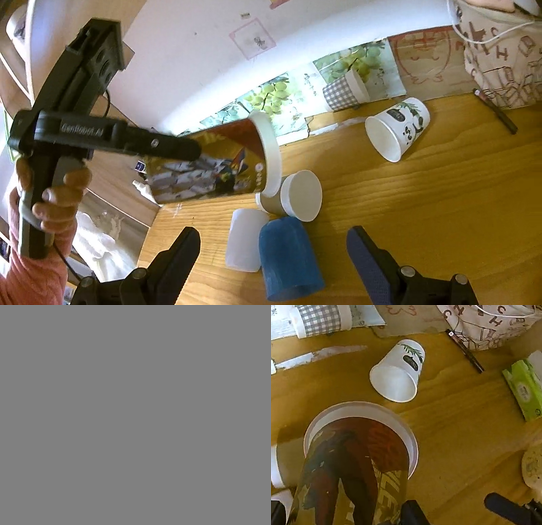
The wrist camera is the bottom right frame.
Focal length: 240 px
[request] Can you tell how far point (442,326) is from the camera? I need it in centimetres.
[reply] Maybe 49.3 centimetres.
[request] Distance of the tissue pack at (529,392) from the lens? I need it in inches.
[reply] The tissue pack at (529,392) sits about 18.9 inches away.
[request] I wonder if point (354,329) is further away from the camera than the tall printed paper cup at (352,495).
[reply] yes
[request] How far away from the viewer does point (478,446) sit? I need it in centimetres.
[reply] Somewhere near 42.8 centimetres.
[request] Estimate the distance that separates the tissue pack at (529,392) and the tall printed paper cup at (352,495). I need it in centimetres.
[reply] About 49.4 centimetres, straight-line.
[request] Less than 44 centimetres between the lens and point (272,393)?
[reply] yes
